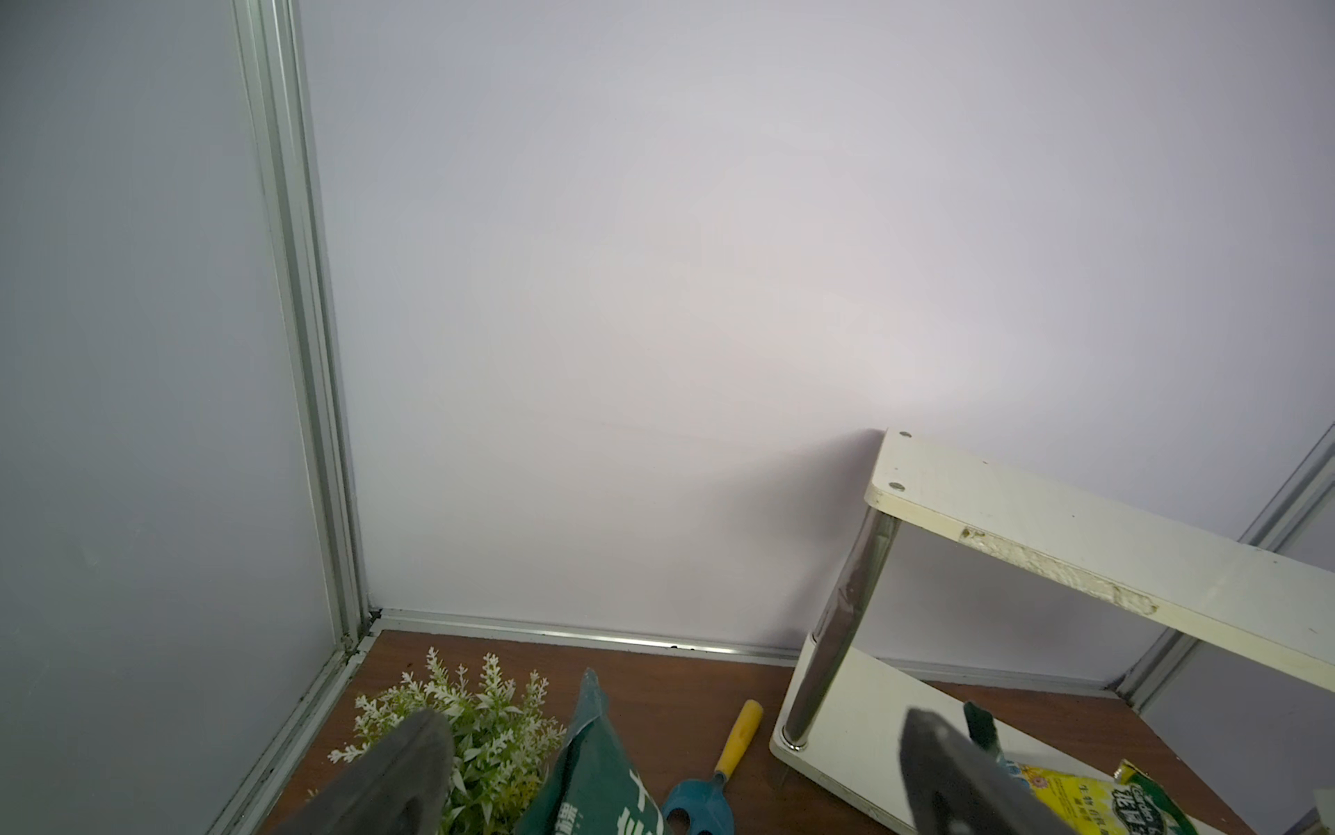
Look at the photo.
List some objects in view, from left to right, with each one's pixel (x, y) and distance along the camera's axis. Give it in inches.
green potted plant: [503, 747]; 11.5 in
blue shovel: [704, 802]; 17.8 in

